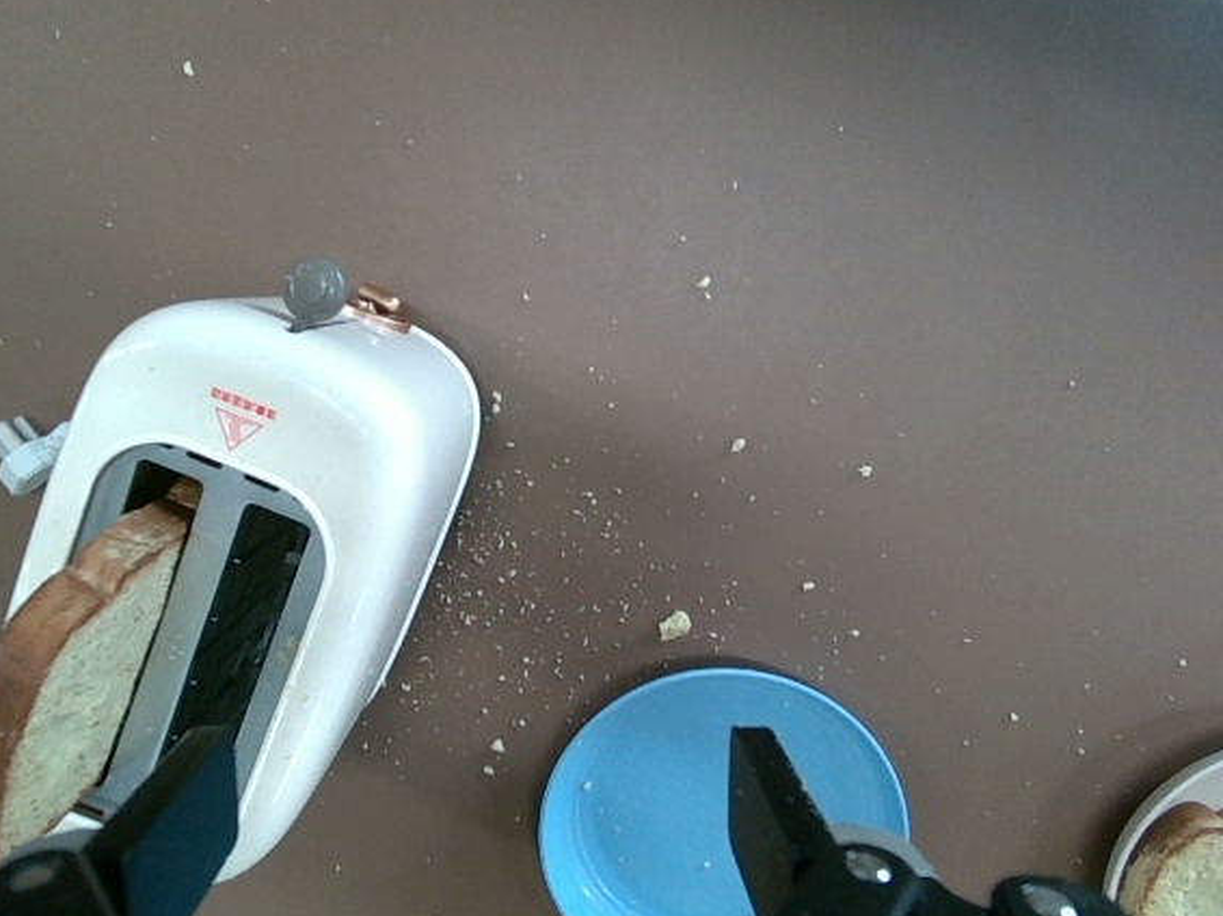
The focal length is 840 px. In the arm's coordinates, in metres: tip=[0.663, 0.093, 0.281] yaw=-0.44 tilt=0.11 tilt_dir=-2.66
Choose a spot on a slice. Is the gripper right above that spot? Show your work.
Slice: at (48, 701)
Going straight down, the gripper lands at: (554, 452)
Offset right in the picture ≈ -0.139 m
Offset up in the picture ≈ -0.029 m
Picture right, in the arm's axes = (cos(yaw), sin(yaw)) = (cos(-0.44), sin(-0.44)) = (0.905, -0.426)
Picture up, in the arm's axes = (-sin(yaw), cos(yaw)) = (0.426, 0.905)
Move = offset right * picture right + offset up * picture up = -0.139 * (0.905, -0.426) + (-0.029) * (0.426, 0.905) = (-0.138, 0.033) m
New position = tip + move = (0.663, 0.093) + (-0.138, 0.033) = (0.525, 0.126) m
Distance to move = sqrt((-0.138)^2 + 0.033^2) = 0.142 m
Lined up (within 0.02 m)? 0.142 >= 0.02, so no
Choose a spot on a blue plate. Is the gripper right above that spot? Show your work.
Blue plate: at (634, 809)
Going straight down, the gripper lands at: (554, 452)
Offset right in the picture ≈ 0.042 m
Offset up in the picture ≈ -0.205 m
Picture right, in the arm's axes = (cos(yaw), sin(yaw)) = (cos(-0.44), sin(-0.44)) = (0.905, -0.426)
Picture up, in the arm's axes = (-sin(yaw), cos(yaw)) = (0.426, 0.905)
Move = offset right * picture right + offset up * picture up = 0.042 * (0.905, -0.426) + (-0.205) * (0.426, 0.905) = (-0.049, -0.203) m
New position = tip + move = (0.663, 0.093) + (-0.049, -0.203) = (0.614, -0.110) m
Distance to move = sqrt((-0.049)^2 + (-0.203)^2) = 0.209 m
Lined up (within 0.02 m)? 0.209 >= 0.02, so no
